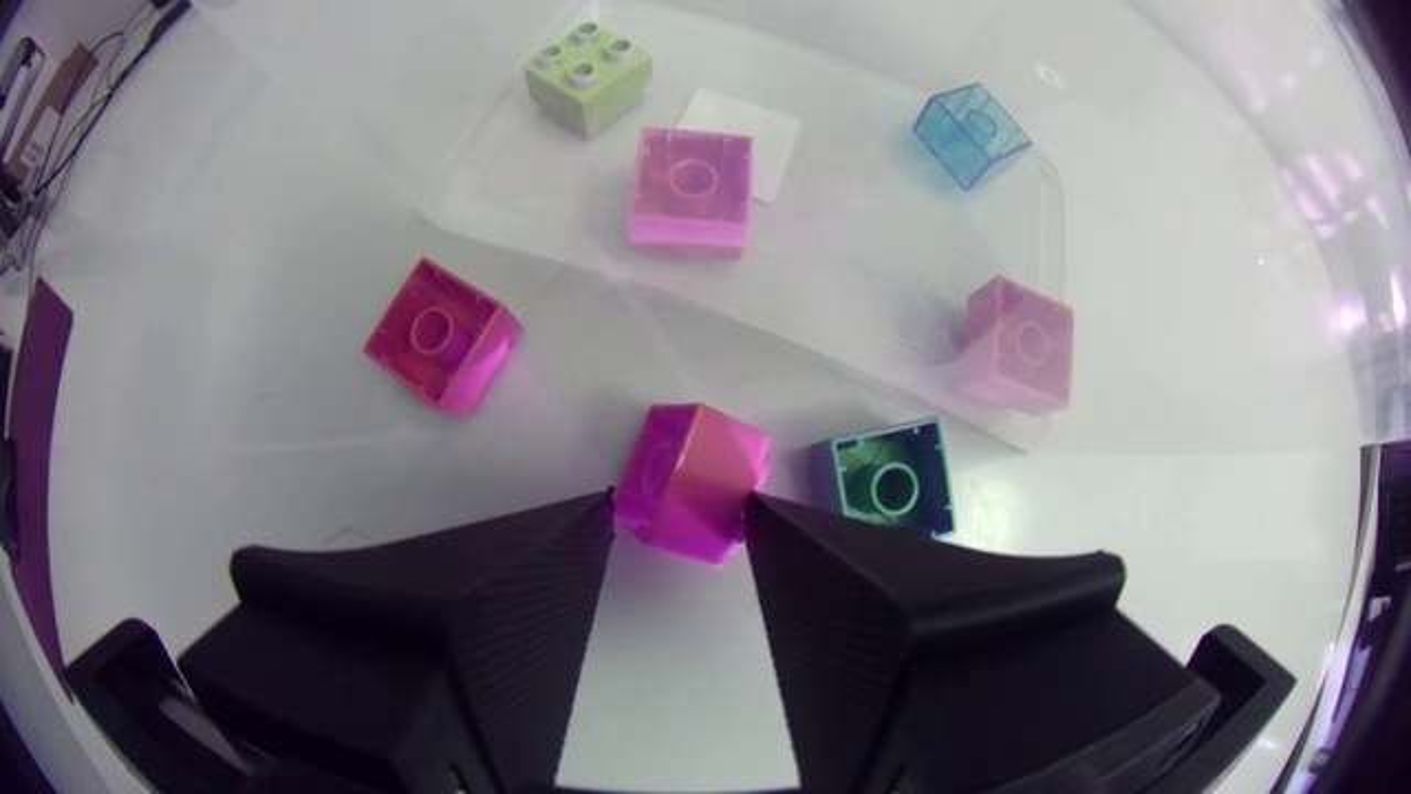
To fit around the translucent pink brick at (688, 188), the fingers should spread 3 cm.
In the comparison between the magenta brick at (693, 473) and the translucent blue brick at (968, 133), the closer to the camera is the magenta brick.
